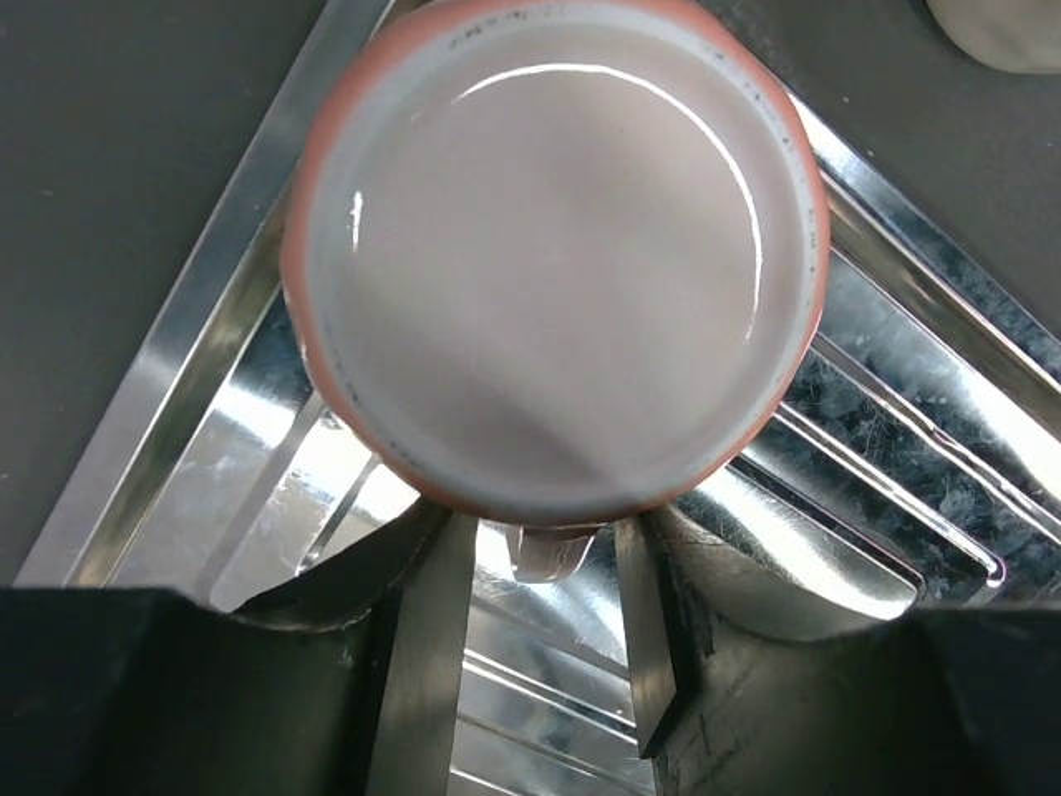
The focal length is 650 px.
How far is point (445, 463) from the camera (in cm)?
9.5
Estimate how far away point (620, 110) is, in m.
0.083
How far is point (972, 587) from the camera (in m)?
0.240
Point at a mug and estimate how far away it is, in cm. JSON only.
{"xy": [554, 256], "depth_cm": 8.9}
